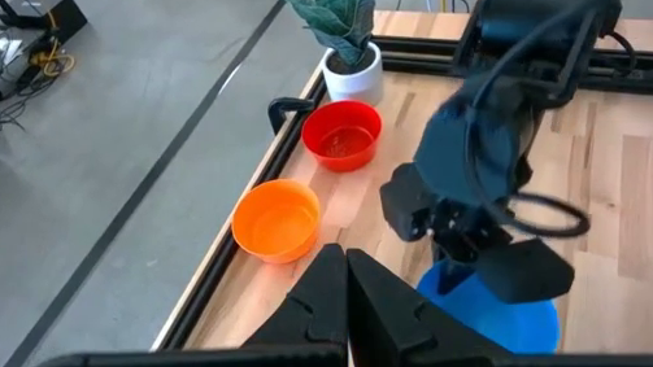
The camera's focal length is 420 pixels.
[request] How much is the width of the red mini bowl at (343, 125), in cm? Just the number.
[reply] 11.3
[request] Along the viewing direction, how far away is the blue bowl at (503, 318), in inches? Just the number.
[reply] 14.8
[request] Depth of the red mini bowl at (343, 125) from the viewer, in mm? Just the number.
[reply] 669
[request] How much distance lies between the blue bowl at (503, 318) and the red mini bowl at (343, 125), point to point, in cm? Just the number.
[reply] 38.7
